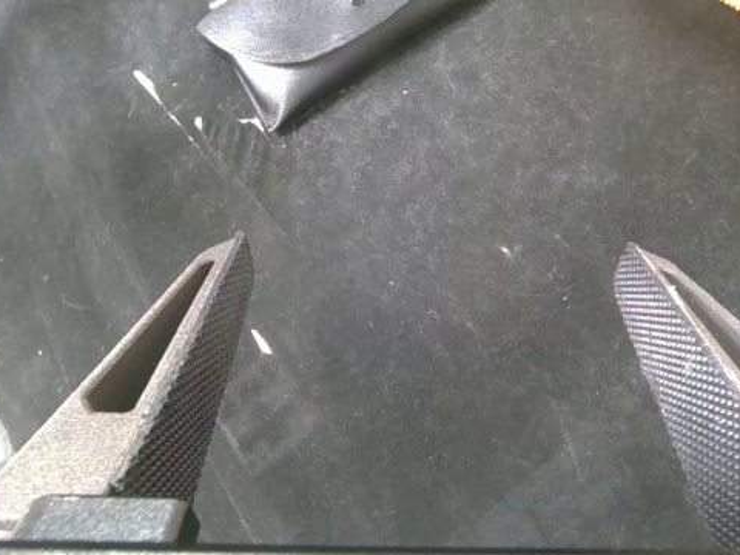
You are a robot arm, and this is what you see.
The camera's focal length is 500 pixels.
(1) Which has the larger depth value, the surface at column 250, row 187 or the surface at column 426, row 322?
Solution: surface at column 250, row 187
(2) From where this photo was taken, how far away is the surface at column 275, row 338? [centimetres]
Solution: 27.0
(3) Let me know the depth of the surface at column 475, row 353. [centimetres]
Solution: 22.6
